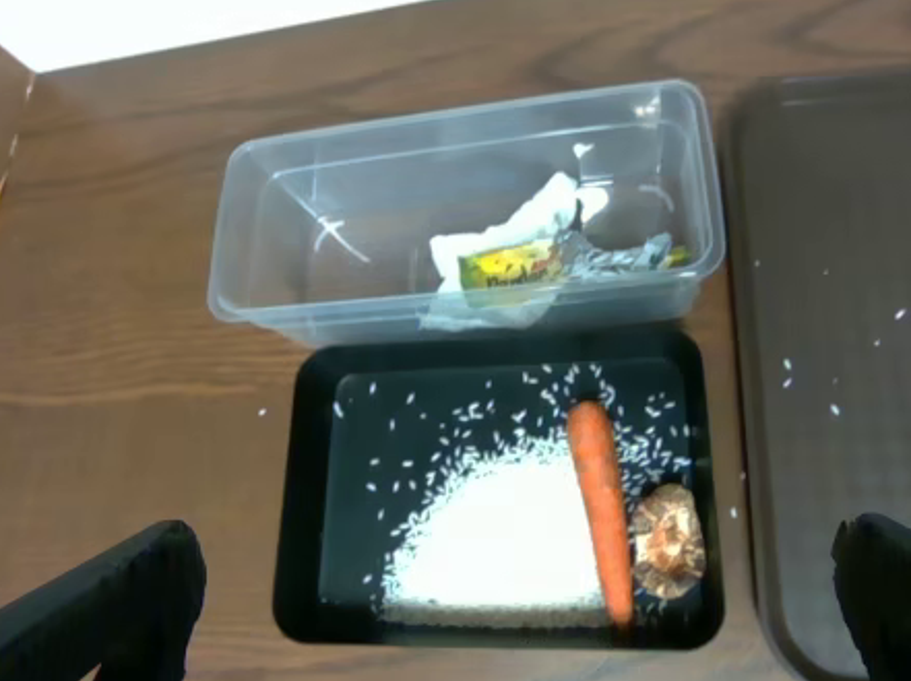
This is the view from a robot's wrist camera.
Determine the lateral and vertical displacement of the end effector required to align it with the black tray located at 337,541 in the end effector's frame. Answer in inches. Left: 5 in and down: 10 in
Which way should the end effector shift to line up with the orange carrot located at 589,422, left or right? Right
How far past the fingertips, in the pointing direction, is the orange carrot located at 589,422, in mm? 277 mm
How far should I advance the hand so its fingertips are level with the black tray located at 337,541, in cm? 27 cm
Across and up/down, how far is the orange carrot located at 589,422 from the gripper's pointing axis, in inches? Right: 2 in and down: 7 in
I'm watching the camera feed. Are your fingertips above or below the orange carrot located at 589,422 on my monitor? Below
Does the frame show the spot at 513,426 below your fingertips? No
